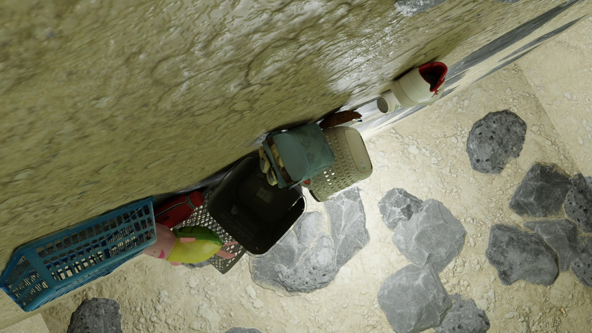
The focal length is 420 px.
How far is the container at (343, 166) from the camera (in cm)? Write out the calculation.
Endpoints: (300, 184), (365, 147)
Real size ~ 19.3 cm
Size in the image = sqrt((365 - 300)**2 + (184 - 147)**2) = 75 px
Depth = focal length * real size / size in the image = 420 * 19.3 / 75 = 108.1 cm
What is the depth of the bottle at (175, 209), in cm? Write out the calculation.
Endpoints: (155, 222), (202, 195)
Real size ~ 13.1 cm
Size in the image = sqrt((202 - 155)**2 + (222 - 195)**2) = 54 px
Depth = focal length * real size / size in the image = 420 * 13.1 / 54 = 101.9 cm
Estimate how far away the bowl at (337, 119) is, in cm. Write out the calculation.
Endpoints: (318, 125), (360, 113)
Real size ~ 10.3 cm
Size in the image = sqrt((360 - 318)**2 + (125 - 113)**2) = 44 px
Depth = focal length * real size / size in the image = 420 * 10.3 / 44 = 98.3 cm
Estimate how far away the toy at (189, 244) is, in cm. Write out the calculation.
Endpoints: (156, 236), (235, 255)
Real size ~ 19.0 cm
Size in the image = sqrt((235 - 156)**2 + (255 - 236)**2) = 81 px
Depth = focal length * real size / size in the image = 420 * 19.0 / 81 = 98.5 cm
